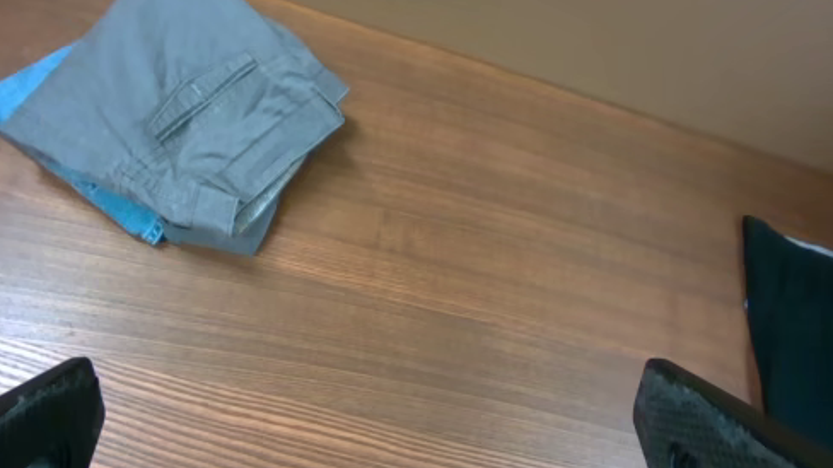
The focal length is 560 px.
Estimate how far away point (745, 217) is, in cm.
76.8
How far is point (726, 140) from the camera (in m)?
0.843
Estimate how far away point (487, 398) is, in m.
0.548
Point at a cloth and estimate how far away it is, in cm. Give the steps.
Position in the image: (195, 123)
Edges: (87, 32), (270, 199)
Apparent span = sqrt((270 - 87)^2 + (199 - 32)^2) = 248 px
True span: about 23.0 cm
Distance from the camera = focal length * true span / apparent span = 560 * 23.0 / 248 = 51.9 cm
